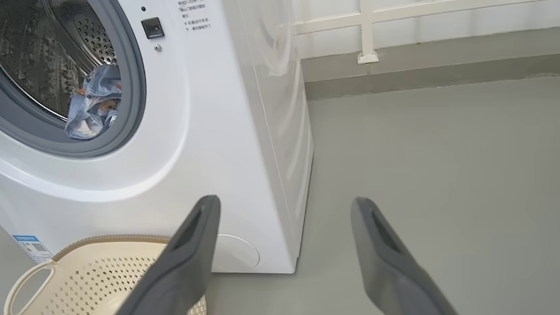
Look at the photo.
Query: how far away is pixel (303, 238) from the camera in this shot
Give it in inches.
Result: About 25.3 in.
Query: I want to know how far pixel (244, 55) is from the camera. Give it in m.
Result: About 0.379 m.
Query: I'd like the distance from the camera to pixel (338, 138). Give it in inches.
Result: About 36.3 in.
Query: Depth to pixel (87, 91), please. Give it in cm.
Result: About 49.1 cm.
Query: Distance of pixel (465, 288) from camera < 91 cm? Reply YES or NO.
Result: YES.
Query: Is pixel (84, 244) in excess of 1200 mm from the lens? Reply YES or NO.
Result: NO.
